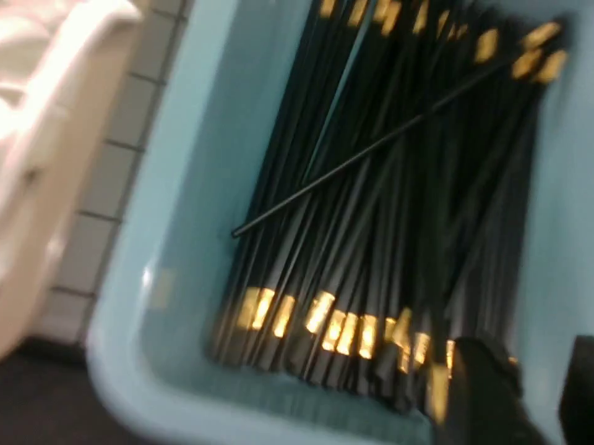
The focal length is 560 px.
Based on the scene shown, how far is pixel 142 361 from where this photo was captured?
0.677 feet

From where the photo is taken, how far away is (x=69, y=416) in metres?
0.283

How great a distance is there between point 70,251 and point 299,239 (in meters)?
0.122

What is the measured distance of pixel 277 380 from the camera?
292 mm

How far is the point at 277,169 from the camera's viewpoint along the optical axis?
0.323 metres

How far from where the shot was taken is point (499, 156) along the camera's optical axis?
0.347m

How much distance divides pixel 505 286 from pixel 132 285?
0.708 feet

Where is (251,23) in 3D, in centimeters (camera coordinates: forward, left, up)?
(27.6, 2.2, 9.7)

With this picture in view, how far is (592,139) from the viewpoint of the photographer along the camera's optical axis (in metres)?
0.319

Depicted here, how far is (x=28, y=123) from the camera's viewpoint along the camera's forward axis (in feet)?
0.794

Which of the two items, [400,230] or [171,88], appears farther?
[400,230]

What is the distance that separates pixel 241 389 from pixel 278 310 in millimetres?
45

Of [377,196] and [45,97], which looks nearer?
[45,97]

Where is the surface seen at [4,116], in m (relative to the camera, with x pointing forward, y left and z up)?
(0.244, 0.123, 0.045)

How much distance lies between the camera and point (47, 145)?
242 mm

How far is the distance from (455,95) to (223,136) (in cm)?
16.1

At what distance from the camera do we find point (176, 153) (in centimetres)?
23.2

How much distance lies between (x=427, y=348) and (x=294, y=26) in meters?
0.207

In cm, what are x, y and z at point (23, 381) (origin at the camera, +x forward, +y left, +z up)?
(28.4, 13.5, -7.9)

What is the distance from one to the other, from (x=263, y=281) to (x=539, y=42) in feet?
0.783

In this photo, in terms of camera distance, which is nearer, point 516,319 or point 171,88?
point 171,88
